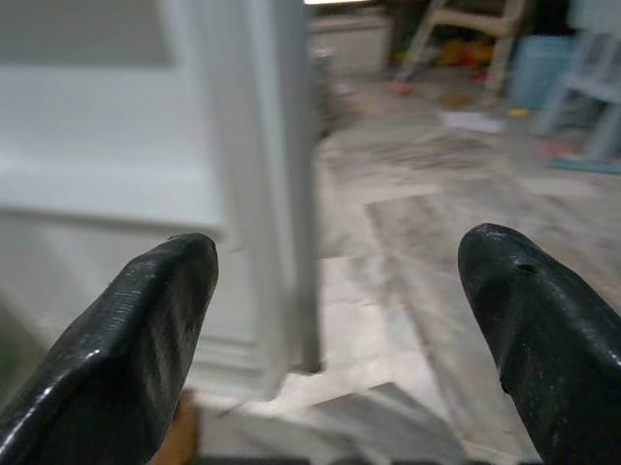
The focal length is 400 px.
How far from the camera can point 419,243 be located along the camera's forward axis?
4.037ft

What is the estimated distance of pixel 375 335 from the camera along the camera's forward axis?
982mm

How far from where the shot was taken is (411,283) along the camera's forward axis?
110.8 centimetres

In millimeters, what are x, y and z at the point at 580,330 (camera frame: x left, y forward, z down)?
(-41, 61, 15)

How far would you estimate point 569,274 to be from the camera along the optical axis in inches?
2.84

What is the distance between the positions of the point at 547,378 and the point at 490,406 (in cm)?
92.6

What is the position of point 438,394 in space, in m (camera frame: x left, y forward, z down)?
(-0.273, 0.874, 0.359)

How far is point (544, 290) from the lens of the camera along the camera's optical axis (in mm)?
69

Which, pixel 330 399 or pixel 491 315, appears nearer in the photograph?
pixel 491 315

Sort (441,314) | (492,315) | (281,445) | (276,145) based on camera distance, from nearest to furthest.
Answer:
(492,315), (276,145), (281,445), (441,314)

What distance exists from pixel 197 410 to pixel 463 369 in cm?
60.5

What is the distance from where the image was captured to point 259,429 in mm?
835

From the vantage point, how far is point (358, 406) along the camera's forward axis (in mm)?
860

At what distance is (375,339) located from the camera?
0.973 m

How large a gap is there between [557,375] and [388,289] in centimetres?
105.0

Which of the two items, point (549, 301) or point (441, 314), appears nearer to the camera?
point (549, 301)

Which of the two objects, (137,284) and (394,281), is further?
(394,281)

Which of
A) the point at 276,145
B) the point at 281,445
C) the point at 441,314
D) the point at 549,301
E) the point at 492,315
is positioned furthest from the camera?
the point at 441,314

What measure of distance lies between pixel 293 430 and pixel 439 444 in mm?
299

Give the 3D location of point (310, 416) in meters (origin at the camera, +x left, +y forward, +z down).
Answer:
(0.009, 0.849, 0.395)

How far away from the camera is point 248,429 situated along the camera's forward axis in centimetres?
83.6

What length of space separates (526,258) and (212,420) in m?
0.909
